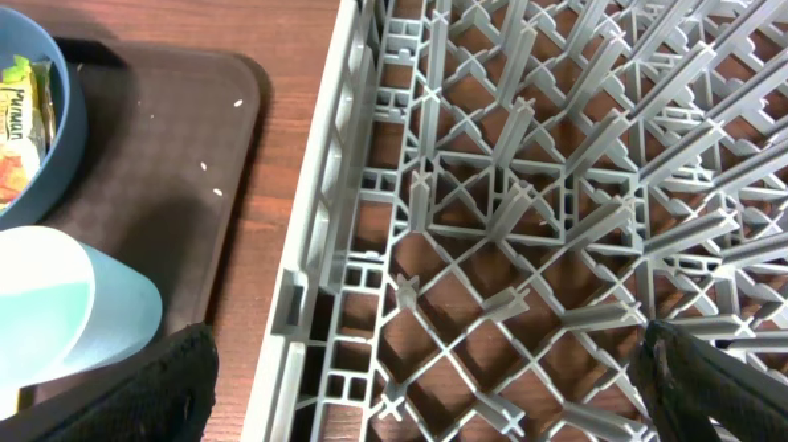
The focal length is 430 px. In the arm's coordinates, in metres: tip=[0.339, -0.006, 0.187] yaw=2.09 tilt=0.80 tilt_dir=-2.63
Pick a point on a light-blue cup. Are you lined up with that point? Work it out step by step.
Light-blue cup: at (72, 281)
Going straight down, the gripper lands at: (416, 366)
Offset right in the picture ≈ -0.214 m
Offset up in the picture ≈ 0.046 m
Picture right, in the arm's axes = (cos(yaw), sin(yaw)) = (cos(2.09), sin(2.09)) = (-0.496, 0.868)
Picture up, in the arm's axes = (-sin(yaw), cos(yaw)) = (-0.868, -0.496)
Move = offset right × picture right + offset up × picture up = -0.214 × (-0.496, 0.868) + 0.046 × (-0.868, -0.496) = (0.066, -0.209) m
Target = tip + move = (0.339, -0.006) + (0.066, -0.209) = (0.405, -0.215) m
Length of the move = √(0.066² + (-0.209)²) = 0.219 m
Lined up (within 0.02 m)? 0.219 ≥ 0.02, so no
